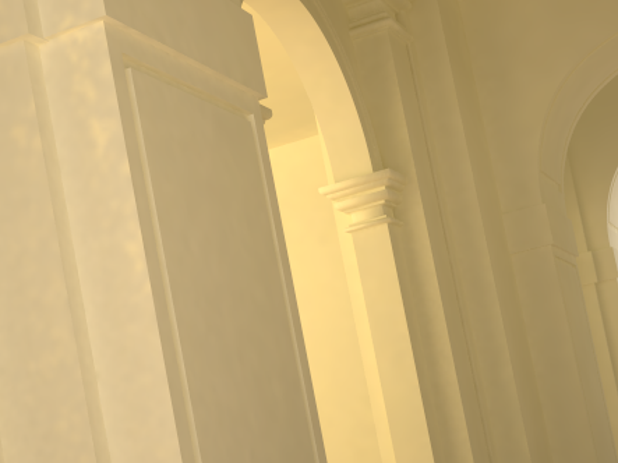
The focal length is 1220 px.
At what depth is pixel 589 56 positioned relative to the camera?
42.1ft

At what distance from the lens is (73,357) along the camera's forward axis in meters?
4.54

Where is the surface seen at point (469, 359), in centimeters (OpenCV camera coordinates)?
(152, 121, 1152)

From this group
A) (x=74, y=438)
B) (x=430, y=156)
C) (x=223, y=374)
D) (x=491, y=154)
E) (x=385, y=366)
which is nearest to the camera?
(x=74, y=438)

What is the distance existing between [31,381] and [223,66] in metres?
1.81

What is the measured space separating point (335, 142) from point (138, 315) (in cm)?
672

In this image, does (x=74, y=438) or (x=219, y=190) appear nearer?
(x=74, y=438)

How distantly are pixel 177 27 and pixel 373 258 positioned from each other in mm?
5942

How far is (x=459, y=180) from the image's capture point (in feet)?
39.3

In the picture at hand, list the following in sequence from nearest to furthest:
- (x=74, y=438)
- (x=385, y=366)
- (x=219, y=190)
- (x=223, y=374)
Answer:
1. (x=74, y=438)
2. (x=223, y=374)
3. (x=219, y=190)
4. (x=385, y=366)

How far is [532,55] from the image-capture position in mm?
12861

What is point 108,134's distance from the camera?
4.70 m

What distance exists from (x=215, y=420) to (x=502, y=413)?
283 inches

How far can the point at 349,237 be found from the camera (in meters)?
11.5

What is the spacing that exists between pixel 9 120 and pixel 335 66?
634 cm

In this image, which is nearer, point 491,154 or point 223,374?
point 223,374

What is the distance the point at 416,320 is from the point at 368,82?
227 cm

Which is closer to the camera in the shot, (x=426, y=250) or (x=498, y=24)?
(x=426, y=250)

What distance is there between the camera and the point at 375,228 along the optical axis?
11.0 m

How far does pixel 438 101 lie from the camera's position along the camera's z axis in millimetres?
12142

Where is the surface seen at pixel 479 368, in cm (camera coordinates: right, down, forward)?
(163, 132, 1162)

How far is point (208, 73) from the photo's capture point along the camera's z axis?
556 centimetres

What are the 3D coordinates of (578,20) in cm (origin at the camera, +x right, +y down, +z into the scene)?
(274, -213, 1272)
